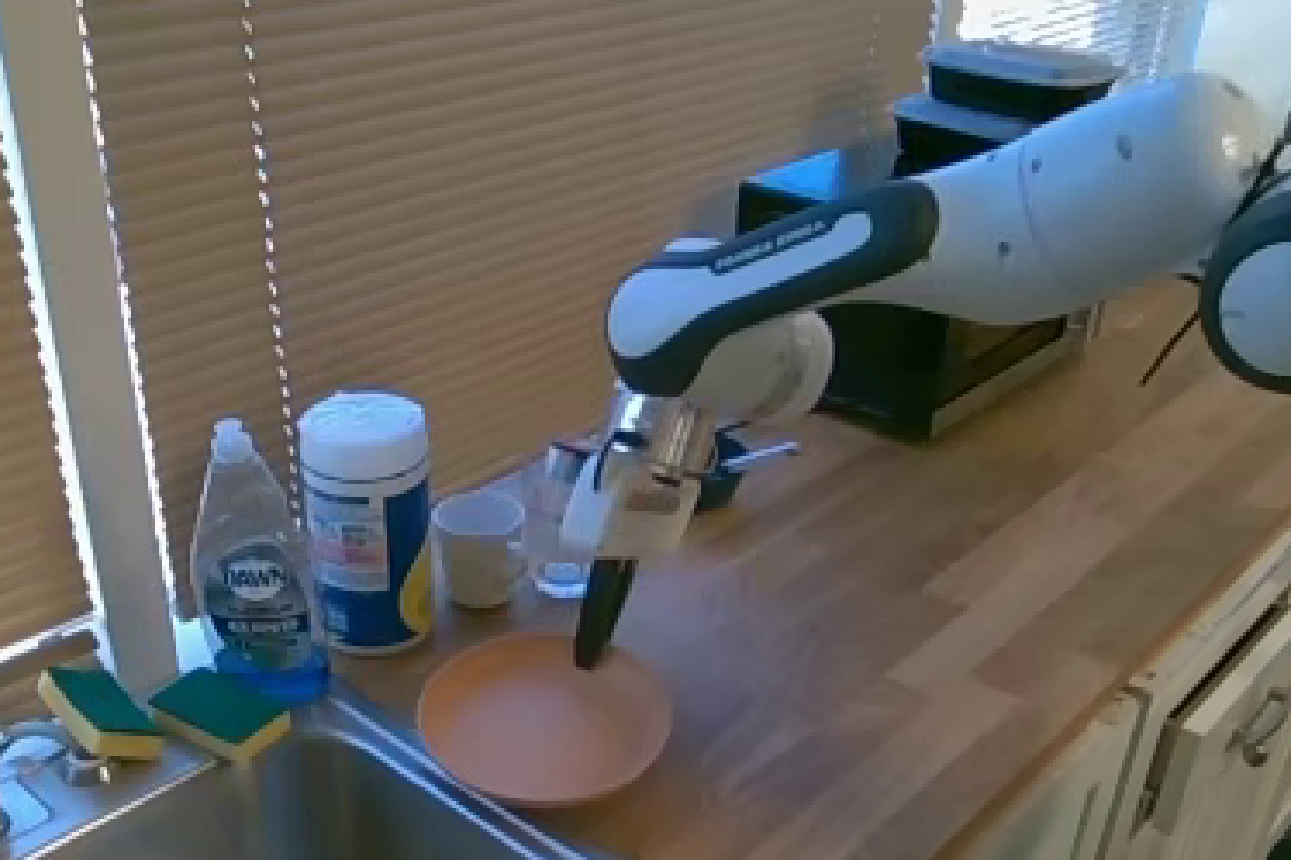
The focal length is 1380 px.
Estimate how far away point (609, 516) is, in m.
1.03
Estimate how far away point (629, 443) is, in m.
1.06
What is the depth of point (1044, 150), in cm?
79.5
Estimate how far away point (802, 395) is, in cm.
100.5
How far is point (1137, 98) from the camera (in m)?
0.76
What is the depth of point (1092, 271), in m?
0.79
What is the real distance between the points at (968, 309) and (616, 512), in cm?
29.7
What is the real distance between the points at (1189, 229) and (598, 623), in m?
0.52
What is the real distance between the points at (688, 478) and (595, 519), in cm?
14.2
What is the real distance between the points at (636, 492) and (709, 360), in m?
0.16
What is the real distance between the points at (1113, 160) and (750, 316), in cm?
22.8
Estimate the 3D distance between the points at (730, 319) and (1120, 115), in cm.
25.3
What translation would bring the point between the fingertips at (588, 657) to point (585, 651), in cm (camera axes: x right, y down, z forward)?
-0.3, -0.6, -0.8
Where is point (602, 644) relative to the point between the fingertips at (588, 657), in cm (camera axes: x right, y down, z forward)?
1.0, -1.2, -1.3
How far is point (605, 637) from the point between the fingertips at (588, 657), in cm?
2.5
